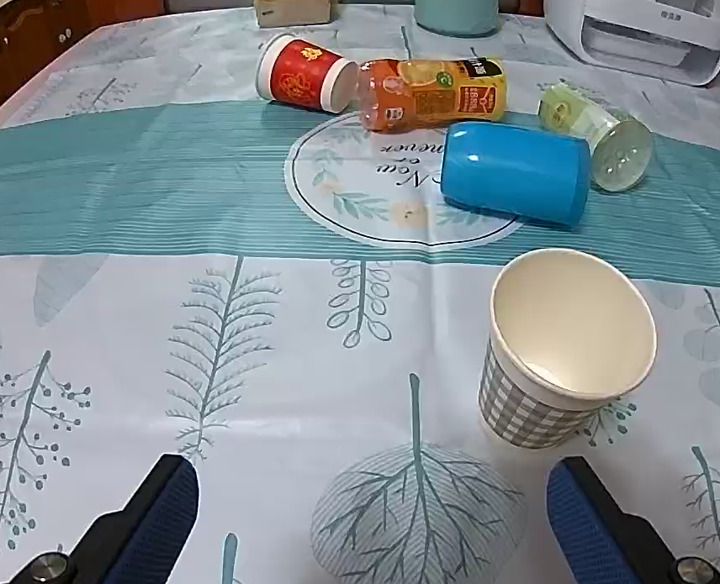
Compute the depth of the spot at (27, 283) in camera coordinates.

~324mm

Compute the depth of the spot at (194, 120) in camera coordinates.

~469mm

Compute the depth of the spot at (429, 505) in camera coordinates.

~225mm

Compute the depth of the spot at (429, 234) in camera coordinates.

~354mm

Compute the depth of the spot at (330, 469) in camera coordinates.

~239mm

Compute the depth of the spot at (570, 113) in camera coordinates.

~395mm

